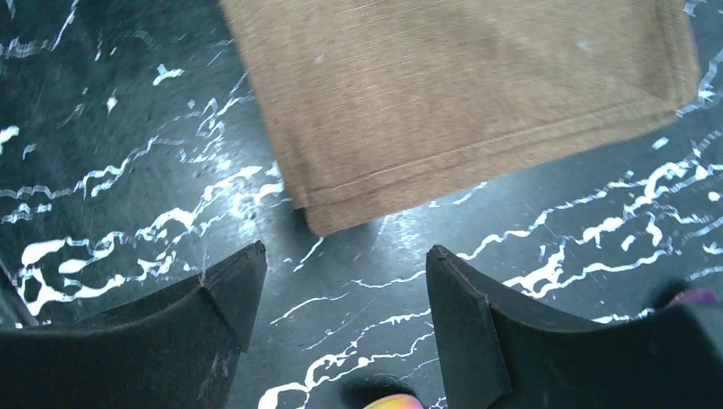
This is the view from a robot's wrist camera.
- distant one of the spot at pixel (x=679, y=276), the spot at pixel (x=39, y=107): spot at pixel (x=679, y=276)
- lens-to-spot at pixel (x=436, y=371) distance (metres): 0.26
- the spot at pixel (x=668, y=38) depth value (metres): 0.23
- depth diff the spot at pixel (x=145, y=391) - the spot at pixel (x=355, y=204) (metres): -0.14
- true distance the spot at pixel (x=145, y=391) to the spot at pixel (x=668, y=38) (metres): 0.31
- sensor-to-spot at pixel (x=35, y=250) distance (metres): 0.21
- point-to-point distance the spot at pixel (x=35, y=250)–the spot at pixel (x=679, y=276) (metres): 0.42
